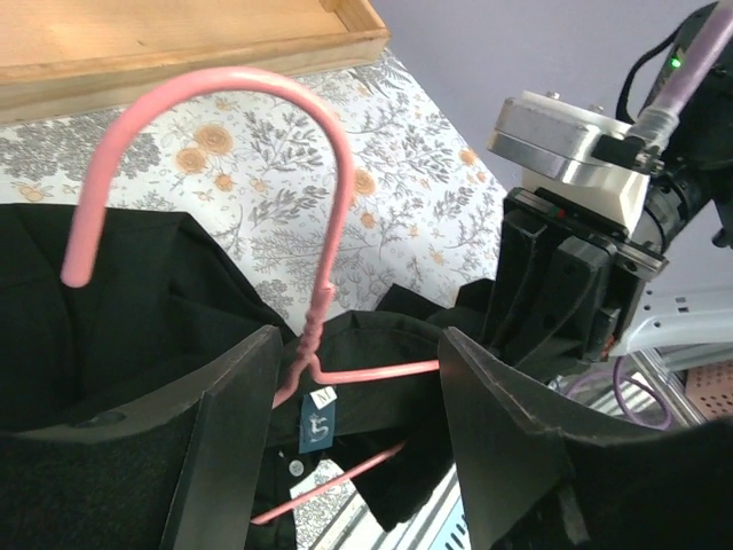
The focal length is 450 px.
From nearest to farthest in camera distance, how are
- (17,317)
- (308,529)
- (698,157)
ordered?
(698,157)
(17,317)
(308,529)

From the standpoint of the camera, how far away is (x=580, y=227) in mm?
213

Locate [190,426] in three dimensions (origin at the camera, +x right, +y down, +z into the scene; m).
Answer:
(-0.031, 0.025, 0.076)

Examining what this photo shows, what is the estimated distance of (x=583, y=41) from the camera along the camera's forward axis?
605 mm

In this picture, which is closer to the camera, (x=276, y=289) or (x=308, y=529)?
(x=308, y=529)

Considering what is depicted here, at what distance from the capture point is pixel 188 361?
341 millimetres

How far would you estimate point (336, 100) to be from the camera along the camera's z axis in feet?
1.992

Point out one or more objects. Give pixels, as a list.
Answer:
- hook (229, 86)

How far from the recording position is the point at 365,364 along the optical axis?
0.192 metres

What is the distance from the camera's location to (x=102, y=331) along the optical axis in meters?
0.308

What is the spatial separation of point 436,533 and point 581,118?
411mm

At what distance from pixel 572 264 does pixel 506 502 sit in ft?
0.494

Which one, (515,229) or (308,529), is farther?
(308,529)

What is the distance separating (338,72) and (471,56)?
0.738 ft

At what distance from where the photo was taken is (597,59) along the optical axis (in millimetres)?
607

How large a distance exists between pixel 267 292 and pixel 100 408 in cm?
18.8

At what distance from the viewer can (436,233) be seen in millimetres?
605

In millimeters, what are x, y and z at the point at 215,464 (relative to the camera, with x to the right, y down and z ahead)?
(-30, 36, 88)
